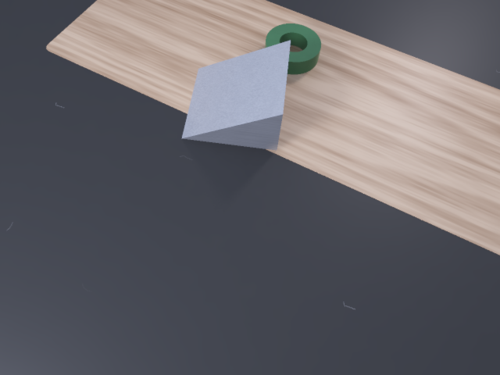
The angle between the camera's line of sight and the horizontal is 58°.
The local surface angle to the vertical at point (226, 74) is 60°.
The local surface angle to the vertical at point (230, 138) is 0°.
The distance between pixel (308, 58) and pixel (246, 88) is 9.3cm.
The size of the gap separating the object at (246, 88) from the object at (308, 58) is 0.9cm.
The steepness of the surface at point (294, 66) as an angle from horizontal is 90°.
